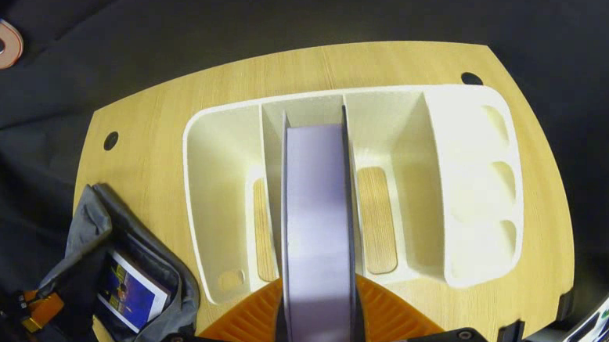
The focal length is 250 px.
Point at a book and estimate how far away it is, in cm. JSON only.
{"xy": [318, 234], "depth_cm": 11.4}
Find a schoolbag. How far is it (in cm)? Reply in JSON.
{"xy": [124, 281], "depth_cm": 32.7}
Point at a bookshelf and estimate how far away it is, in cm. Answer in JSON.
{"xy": [218, 203], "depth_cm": 29.5}
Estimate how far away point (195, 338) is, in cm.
6.5
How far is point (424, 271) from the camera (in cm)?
26.0
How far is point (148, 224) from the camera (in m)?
0.403
